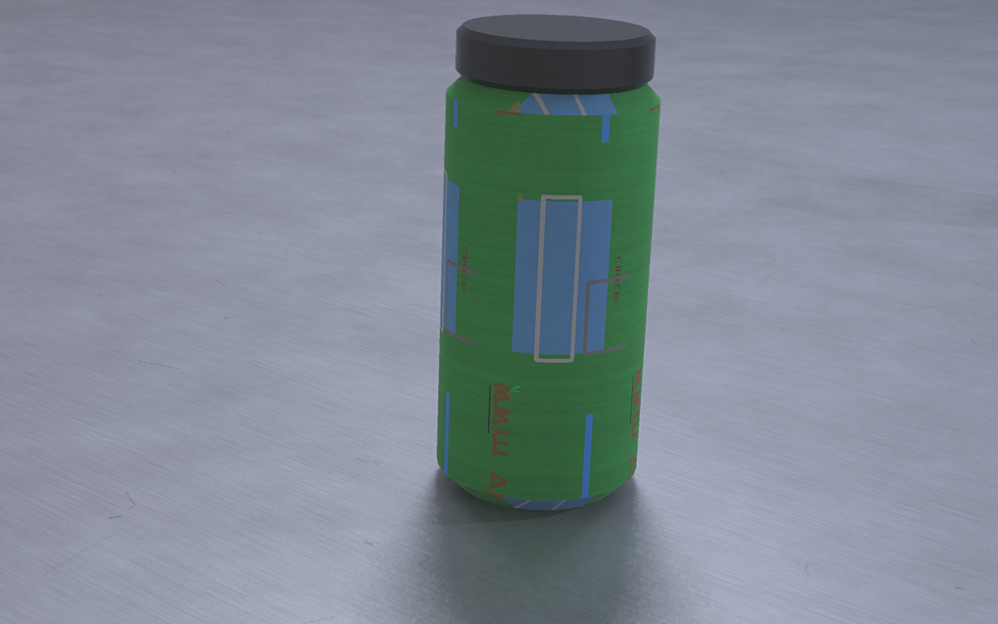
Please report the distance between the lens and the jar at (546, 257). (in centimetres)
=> approx. 46.6 cm
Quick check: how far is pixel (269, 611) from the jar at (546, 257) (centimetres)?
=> approx. 12.6 cm
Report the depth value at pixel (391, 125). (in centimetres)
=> approx. 104.6 cm
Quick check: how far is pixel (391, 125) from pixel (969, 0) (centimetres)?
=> approx. 101.6 cm
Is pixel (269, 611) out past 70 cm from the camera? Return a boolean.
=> false
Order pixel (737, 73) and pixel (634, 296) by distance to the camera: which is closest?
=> pixel (634, 296)
